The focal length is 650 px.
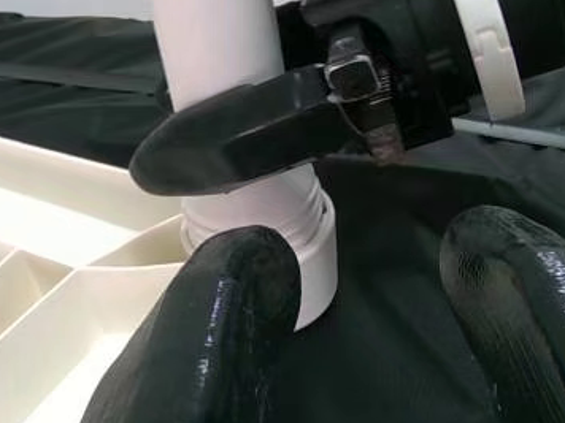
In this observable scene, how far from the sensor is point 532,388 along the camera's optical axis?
71 mm

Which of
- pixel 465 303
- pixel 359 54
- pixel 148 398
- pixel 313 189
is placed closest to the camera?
pixel 148 398

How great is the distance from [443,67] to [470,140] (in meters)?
0.162

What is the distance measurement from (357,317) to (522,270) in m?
0.162

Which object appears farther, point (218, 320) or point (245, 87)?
point (245, 87)

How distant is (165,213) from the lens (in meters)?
0.264

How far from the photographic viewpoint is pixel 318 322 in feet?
0.774

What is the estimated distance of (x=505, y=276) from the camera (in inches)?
3.05

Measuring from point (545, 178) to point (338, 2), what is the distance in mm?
163

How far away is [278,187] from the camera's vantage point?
0.203m

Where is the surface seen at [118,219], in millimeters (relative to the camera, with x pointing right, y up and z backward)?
(-70, -3, -281)

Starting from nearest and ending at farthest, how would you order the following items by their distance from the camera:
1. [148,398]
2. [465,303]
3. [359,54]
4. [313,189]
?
[148,398] < [465,303] < [359,54] < [313,189]

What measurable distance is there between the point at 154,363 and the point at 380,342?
16.6cm

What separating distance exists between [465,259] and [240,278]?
3.4cm

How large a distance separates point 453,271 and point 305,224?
121mm

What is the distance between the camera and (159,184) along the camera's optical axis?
0.186 m

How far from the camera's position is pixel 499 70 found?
0.158m

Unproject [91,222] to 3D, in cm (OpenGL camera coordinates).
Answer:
(-8.3, -0.4, -29.0)

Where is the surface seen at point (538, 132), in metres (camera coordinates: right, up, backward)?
(0.129, 0.040, -0.319)

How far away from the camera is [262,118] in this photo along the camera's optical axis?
16.1 cm

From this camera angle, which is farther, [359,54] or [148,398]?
[359,54]

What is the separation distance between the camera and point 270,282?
9.1 cm
